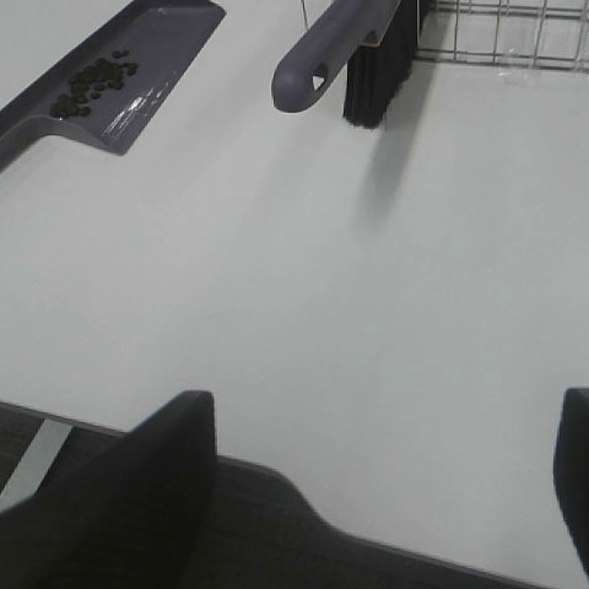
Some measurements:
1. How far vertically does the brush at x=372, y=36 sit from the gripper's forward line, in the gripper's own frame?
It's 7.4 cm up.
